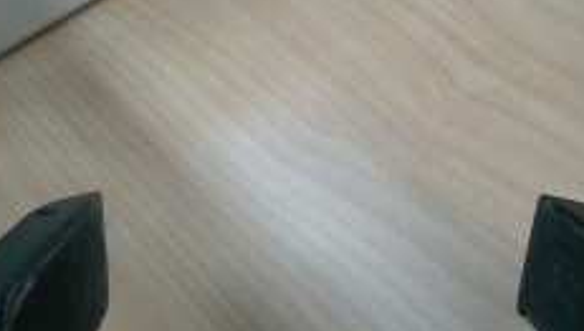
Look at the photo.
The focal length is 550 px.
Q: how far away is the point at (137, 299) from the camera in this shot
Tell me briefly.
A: 16.6 cm or so.
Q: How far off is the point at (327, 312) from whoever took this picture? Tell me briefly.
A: It's about 16.2 cm away.
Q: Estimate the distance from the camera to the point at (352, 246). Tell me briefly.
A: Approximately 17.5 cm.
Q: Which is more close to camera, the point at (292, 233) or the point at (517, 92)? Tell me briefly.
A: Going with the point at (292, 233).
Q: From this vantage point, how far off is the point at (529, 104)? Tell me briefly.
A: The point at (529, 104) sits about 20.5 cm away.
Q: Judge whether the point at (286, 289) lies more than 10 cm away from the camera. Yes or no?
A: Yes.
